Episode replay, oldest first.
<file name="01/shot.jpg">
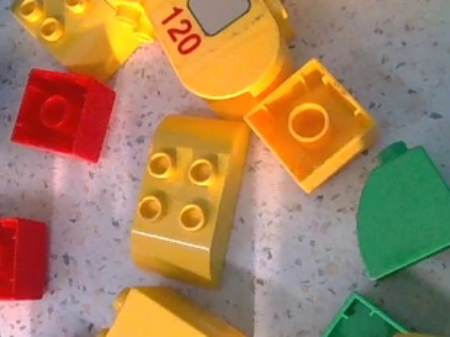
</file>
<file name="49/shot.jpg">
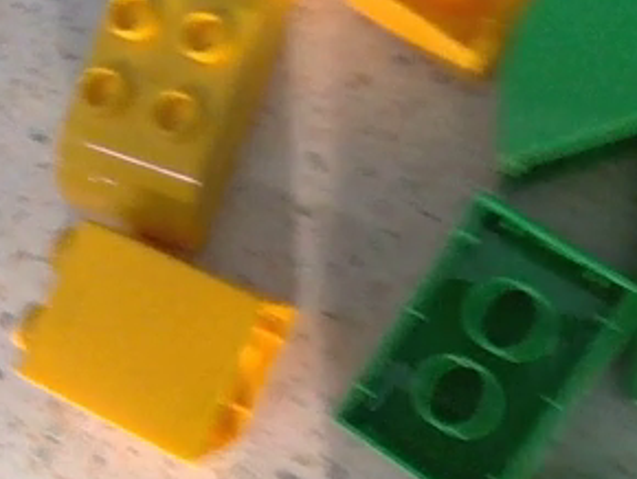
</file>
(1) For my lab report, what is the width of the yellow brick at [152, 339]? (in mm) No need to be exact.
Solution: Roughly 31mm.
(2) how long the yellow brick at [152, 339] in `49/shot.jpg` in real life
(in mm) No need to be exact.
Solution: Roughly 47mm.
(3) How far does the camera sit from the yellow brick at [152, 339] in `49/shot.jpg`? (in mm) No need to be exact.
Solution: Roughly 151mm.
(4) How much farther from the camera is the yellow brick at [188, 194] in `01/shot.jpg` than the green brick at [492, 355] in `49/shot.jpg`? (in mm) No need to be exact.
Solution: 52mm.
